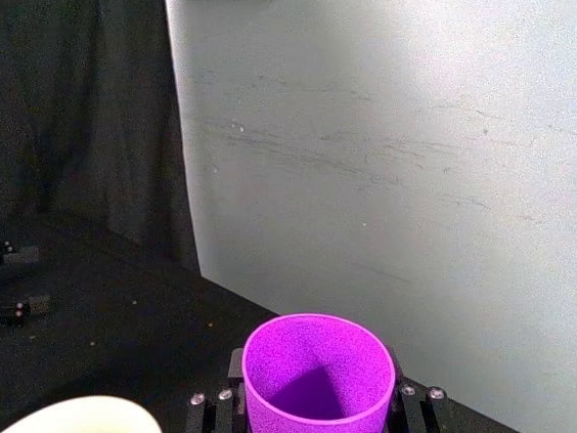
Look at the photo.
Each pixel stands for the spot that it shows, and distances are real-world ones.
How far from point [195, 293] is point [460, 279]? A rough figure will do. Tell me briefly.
roughly 18 inches

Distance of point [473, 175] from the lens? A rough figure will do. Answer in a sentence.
I'd say 26 inches.

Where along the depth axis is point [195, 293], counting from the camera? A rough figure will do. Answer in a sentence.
Its depth is about 24 inches.

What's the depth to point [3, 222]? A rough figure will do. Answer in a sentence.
I'd estimate 32 inches.

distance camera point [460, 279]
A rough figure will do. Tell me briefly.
28 inches or so.

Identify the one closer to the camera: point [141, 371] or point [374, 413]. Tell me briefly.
Should be point [374, 413].

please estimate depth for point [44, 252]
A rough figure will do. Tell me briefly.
About 28 inches from the camera.

